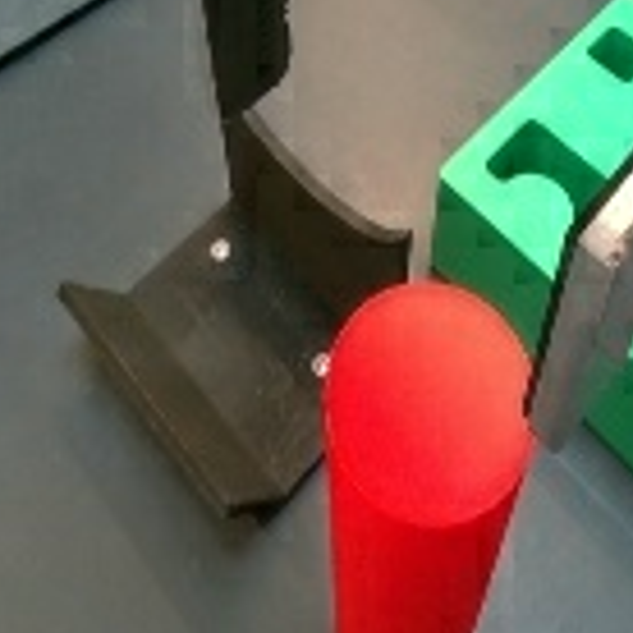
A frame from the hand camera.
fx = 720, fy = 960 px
Q1. Give me the depth of the spot at (x=107, y=52).
A1. 461 millimeters

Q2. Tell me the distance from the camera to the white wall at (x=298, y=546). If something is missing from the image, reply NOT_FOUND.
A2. NOT_FOUND

